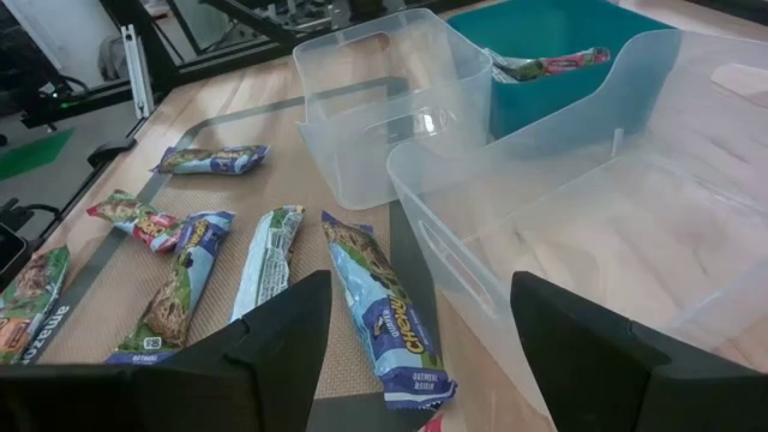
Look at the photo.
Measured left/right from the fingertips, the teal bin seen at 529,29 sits 14.0 centimetres to the right.
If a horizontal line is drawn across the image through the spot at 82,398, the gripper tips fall above it.
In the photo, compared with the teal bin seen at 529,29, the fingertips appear lower.
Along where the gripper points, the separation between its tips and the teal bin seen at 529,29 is 35.3 centimetres.
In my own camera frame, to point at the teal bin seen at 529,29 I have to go up.
